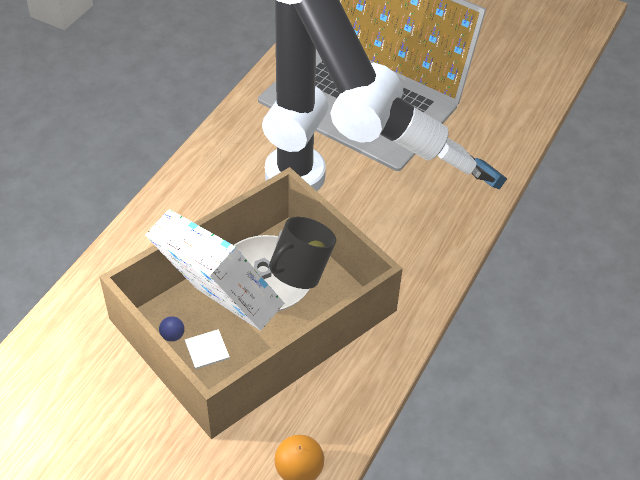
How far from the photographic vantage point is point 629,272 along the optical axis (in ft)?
8.933

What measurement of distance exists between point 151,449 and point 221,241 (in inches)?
13.67

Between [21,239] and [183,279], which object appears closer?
[183,279]

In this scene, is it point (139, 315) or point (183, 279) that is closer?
point (139, 315)

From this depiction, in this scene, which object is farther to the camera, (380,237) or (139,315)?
(380,237)

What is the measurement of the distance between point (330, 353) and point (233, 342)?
16.7 centimetres

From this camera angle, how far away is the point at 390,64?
6.946 ft

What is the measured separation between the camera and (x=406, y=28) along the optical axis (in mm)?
2055

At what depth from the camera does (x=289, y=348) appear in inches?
61.06

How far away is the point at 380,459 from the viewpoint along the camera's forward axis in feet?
7.674

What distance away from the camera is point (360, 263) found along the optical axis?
68.08 inches

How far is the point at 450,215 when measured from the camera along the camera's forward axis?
6.183 feet

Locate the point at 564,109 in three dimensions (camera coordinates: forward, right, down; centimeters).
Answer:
(208.5, 51.5, -27.5)

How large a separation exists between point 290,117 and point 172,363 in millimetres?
498

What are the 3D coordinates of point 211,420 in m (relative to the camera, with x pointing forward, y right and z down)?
(1.526, -0.167, 0.278)

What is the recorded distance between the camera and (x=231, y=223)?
1.755 meters

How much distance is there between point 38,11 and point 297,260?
2086 mm

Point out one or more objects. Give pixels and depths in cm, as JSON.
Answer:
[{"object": "mug", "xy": [301, 256], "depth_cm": 163.4}, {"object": "tile", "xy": [207, 349], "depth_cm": 166.5}]
